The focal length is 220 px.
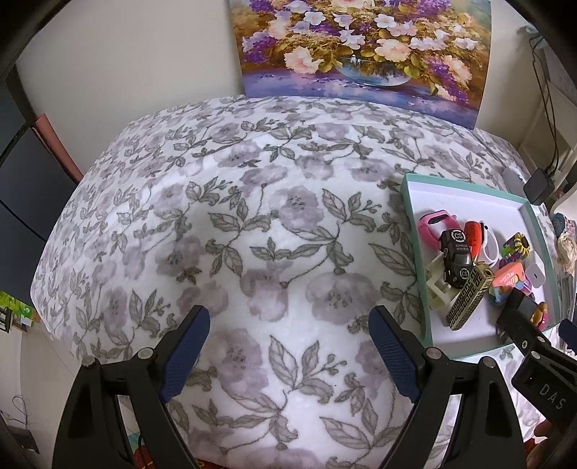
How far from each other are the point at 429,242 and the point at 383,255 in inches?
2.49

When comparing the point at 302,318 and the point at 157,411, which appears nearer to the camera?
the point at 157,411

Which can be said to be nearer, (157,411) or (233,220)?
(157,411)

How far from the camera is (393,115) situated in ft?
1.24

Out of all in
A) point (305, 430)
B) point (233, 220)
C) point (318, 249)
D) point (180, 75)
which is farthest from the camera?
point (180, 75)

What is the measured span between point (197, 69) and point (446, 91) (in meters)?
0.66

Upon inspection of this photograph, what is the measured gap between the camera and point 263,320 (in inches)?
8.76

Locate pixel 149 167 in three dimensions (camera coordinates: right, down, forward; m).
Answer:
(-0.295, -0.171, 0.384)

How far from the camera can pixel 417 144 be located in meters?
0.33

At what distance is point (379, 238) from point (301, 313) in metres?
0.13

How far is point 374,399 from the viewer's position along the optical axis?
0.552 ft

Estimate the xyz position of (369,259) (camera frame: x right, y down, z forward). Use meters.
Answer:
(0.094, 0.013, 0.241)

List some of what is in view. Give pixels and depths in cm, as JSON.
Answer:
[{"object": "tray", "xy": [418, 260], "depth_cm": 21.3}]

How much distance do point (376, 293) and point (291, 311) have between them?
0.09 metres

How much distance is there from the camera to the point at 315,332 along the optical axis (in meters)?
0.21

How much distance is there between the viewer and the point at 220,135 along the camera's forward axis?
396mm

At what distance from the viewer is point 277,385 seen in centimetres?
18.8

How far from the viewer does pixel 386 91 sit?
1.232ft
